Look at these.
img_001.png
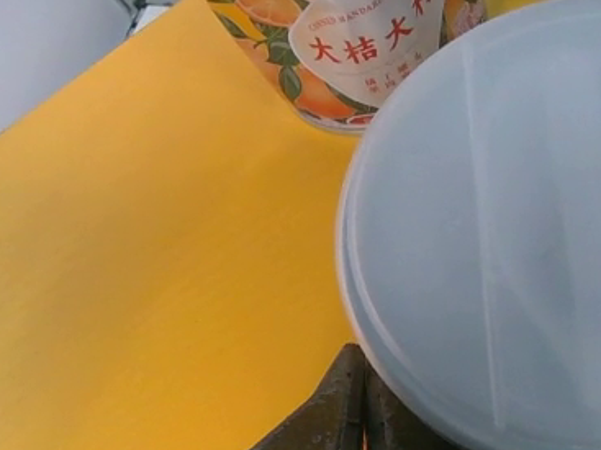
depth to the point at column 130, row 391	7.0 in.
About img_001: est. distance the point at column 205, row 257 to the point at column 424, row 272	4.1 in.
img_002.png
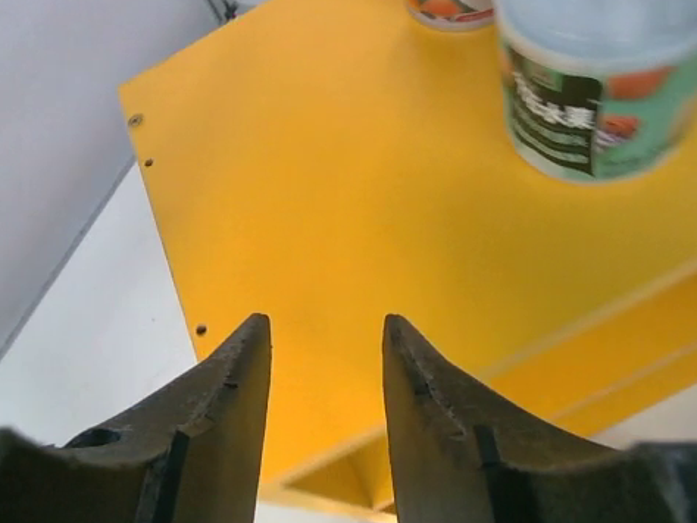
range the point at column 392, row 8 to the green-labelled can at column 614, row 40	6.1 in.
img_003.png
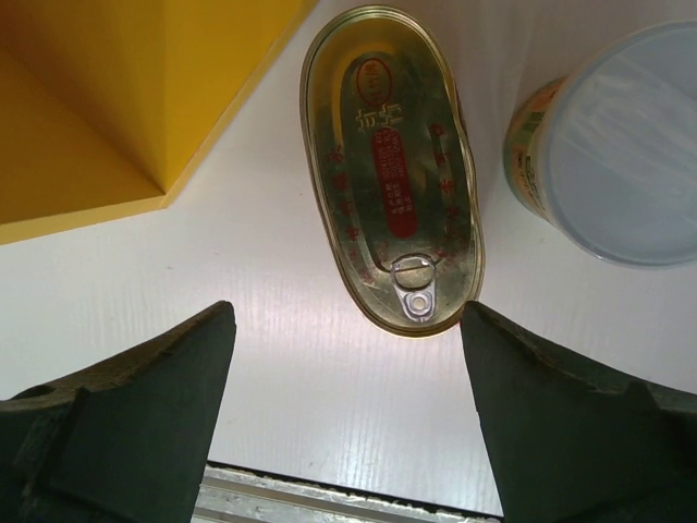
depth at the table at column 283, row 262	10.0 in.
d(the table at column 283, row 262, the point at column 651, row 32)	7.7 in.
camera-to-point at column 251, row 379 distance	11.0 in.
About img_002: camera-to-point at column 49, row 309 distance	28.6 in.
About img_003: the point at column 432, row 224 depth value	7.7 in.
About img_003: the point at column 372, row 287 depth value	8.2 in.
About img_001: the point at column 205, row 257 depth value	7.3 in.
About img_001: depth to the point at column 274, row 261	6.9 in.
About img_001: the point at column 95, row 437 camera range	6.9 in.
